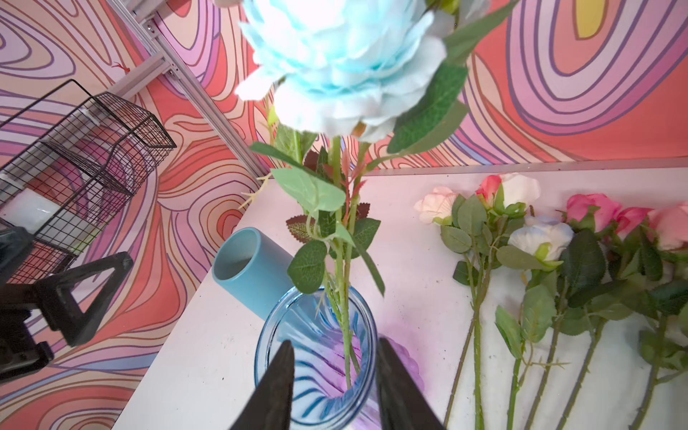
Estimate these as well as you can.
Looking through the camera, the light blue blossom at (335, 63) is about 7.1 cm away.
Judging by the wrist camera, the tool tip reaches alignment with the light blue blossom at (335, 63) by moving up.
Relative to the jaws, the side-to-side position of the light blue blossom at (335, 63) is 0.3 cm right.
